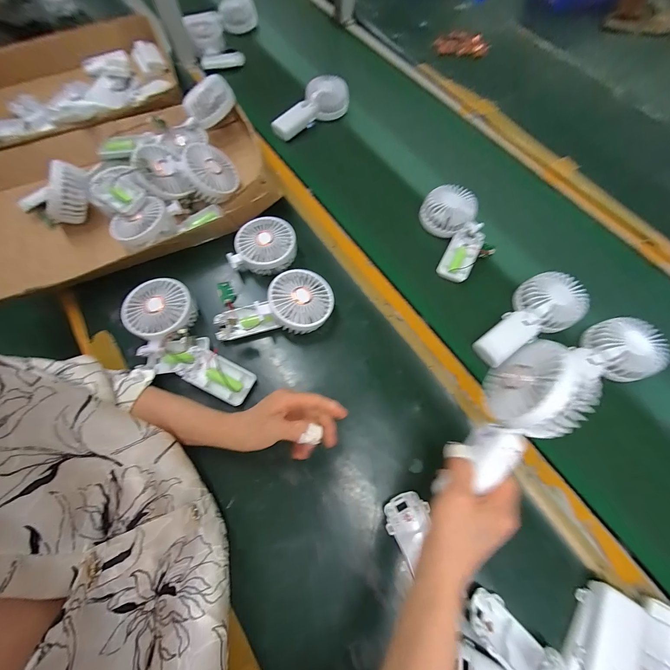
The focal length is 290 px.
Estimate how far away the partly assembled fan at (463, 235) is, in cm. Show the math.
Edge pixels: (434, 188), (465, 280)
Physical span ≈ 16.0 cm
Span in pixels = √((465 − 434)² + (280 − 188)²) = 97 px
Depth = focal length × physical span ÷ span in pixels = 290 × 16.0 ÷ 97 = 47.8 cm
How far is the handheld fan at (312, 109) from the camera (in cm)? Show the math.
Edge pixels: (271, 125), (349, 90)
Physical span ≈ 17.2 cm
Span in pixels = √((349 − 271)² + (125 − 90)²) = 85 px
Depth = focal length × physical span ÷ span in pixels = 290 × 17.2 ÷ 85 = 58.7 cm
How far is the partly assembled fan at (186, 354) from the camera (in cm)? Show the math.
Edge pixels: (140, 283), (236, 407)
Physical span ≈ 21.2 cm
Span in pixels = √((236 − 140)² + (407 − 283)²) = 157 px
Depth = focal length × physical span ÷ span in pixels = 290 × 21.2 ÷ 157 = 39.2 cm
